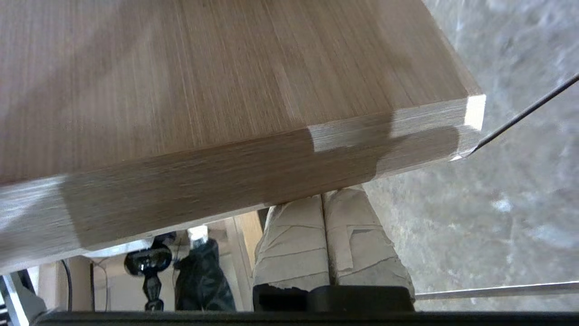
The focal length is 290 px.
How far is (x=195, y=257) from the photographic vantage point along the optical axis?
1.40 m

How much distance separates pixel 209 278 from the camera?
1.38 metres

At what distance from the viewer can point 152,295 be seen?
3.798 ft

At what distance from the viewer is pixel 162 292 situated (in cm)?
122.6

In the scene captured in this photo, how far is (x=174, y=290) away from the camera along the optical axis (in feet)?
4.32

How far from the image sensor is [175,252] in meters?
1.38

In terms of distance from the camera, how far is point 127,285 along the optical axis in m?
1.35
